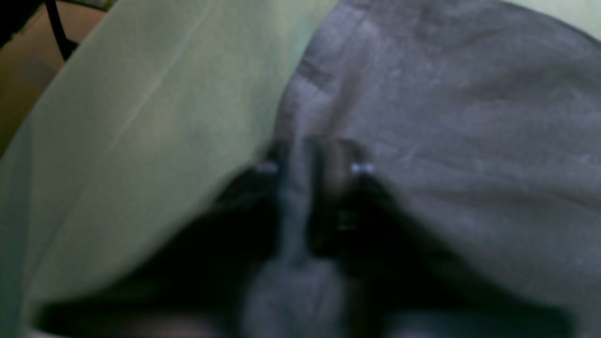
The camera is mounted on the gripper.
1. Please tell me the depth of the point at column 134, row 167 as seen from the camera. Answer in a sentence.
Relative to the camera, the point at column 134, row 167 sits at a depth of 14.4 centimeters.
2. Using depth, how far is the point at column 43, row 119 from the point at column 379, row 56? Answer in a sentence.
Measured point to point, the point at column 43, row 119 and the point at column 379, row 56 are 22.8 centimeters apart.
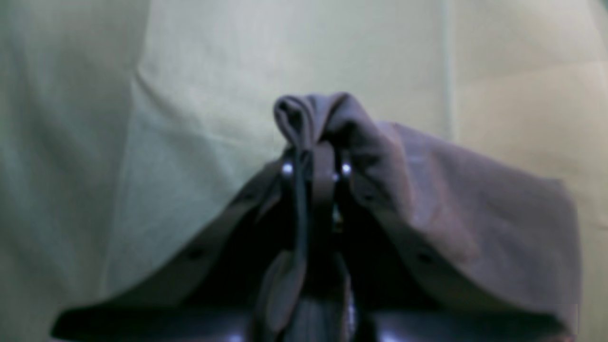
3. Please tell me the depth of the point at column 173, row 167 as seen from the camera. Answer in a sentence.
Relative to the camera, the point at column 173, row 167 sits at a depth of 16.2 centimeters.
4. Using depth, how far is the point at column 255, row 128 from the point at column 148, row 60? Answer in a sentence.
Measured point to point, the point at column 255, row 128 and the point at column 148, row 60 are 8.3 centimeters apart.
